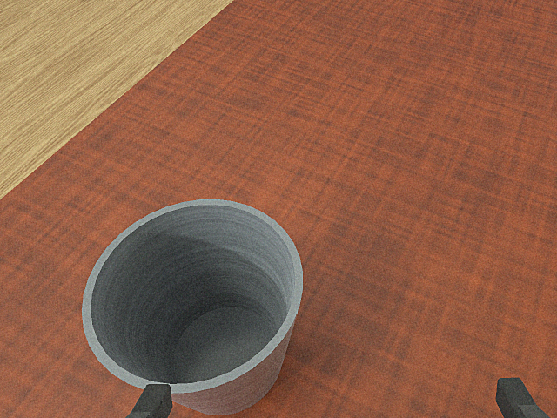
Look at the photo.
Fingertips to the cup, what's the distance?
13.3 cm

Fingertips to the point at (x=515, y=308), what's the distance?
16.5 cm

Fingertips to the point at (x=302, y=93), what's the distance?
27.2 cm

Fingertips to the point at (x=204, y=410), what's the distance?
10.1 cm

